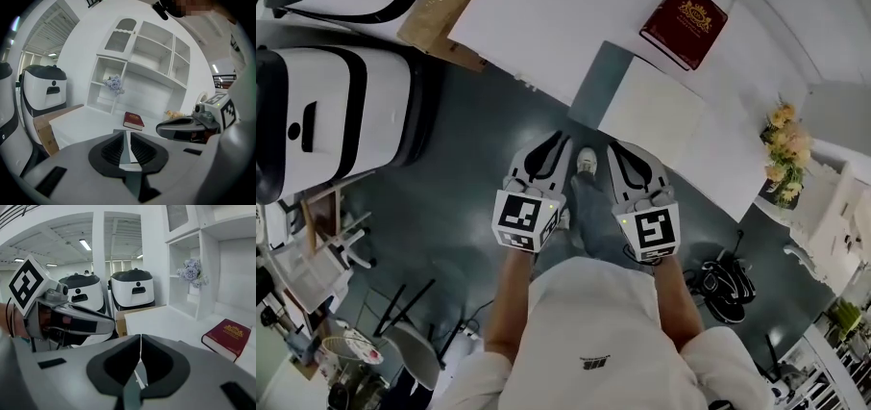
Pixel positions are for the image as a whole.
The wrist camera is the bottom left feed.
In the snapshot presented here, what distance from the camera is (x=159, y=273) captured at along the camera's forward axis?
110.2cm

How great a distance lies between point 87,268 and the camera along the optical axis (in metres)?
5.150

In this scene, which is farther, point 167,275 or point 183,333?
point 167,275

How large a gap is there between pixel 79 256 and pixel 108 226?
3.491 m

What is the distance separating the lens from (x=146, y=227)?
1117 mm

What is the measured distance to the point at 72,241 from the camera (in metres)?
2.587

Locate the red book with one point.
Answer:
[229,338]

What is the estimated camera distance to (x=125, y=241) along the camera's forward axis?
10.444ft

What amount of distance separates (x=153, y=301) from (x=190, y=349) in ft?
3.530

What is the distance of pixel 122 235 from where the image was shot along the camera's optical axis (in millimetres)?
2585

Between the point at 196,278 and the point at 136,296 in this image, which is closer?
the point at 196,278

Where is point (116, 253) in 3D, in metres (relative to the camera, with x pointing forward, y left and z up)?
(3.950, 0.700, 2.789)

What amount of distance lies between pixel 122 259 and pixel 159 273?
3973 millimetres

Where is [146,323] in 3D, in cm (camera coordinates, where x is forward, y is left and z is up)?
(48.8, -10.6, -9.1)

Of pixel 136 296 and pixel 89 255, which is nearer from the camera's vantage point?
pixel 136 296

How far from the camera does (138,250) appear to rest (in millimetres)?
3876

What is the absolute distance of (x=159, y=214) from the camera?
2.251 ft

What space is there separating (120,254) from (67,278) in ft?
13.360
